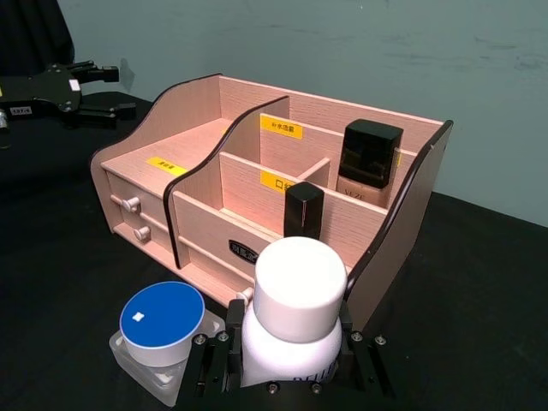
(1) So how far away from us is the blue lid @ (163, 314) in this picture, in cm? Leave out the unit.
Solution: 21.7
(2) The blue lid @ (163, 314) less wide than 11 cm? (yes/no)
Solution: yes
